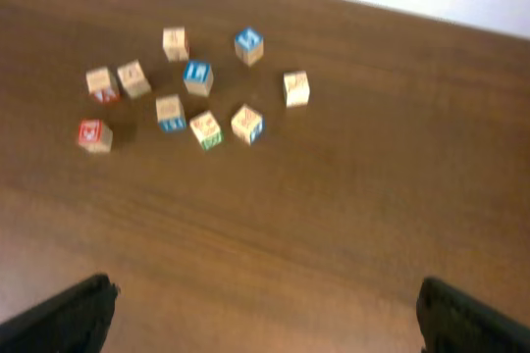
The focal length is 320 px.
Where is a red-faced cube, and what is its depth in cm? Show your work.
Position in the image: (95, 132)
Edges: (95, 120), (95, 152)
Size in the image = 152 - 120 = 32 px
Actual size ~ 4.3 cm
Distance = focal length * actual size / size in the image = 320 * 4.3 / 32 = 43.0 cm
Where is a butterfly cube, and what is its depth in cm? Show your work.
Position in the image: (248, 126)
Edges: (237, 136), (258, 112)
Size in the image = sqrt((258 - 237)**2 + (136 - 112)**2) = 32 px
Actual size ~ 4.0 cm
Distance = focal length * actual size / size in the image = 320 * 4.0 / 32 = 40.0 cm
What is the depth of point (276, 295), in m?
0.368
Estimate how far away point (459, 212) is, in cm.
39.3
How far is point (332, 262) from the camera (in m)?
0.378
